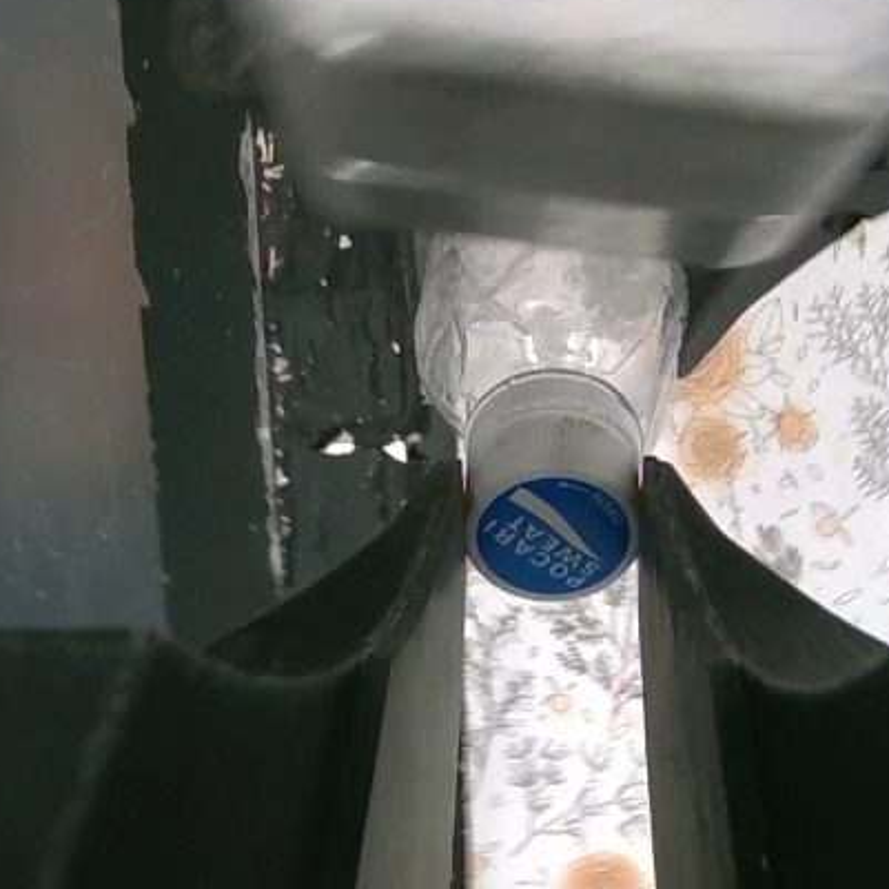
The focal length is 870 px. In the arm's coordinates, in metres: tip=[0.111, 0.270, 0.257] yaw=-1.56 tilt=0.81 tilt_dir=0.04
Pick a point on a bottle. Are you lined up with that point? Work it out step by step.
Bottle: pixel (546, 346)
Where the gripper would land if lowered vertically: (560, 478)
Error right in the image ≈ -0.004 m
Error up in the image ≈ 0.021 m
Image right, in the arm's axes = (cos(yaw), sin(yaw)) = (cos(-1.56), sin(-1.56)) = (0.011, -1.000)
Image up, in the arm's axes = (-sin(yaw), cos(yaw)) = (1.000, 0.011)
Move = error right × image right + error up × image up = -0.004 × (0.011, -1.000) + 0.021 × (1.000, 0.011) = (0.021, 0.004) m
Target = tip + move = (0.111, 0.270) + (0.021, 0.004) = (0.132, 0.274) m
Distance to move = √(0.021² + 0.004²) = 0.021 m
Lined up (within 0.02 m)? 0.021 ≥ 0.02, so no
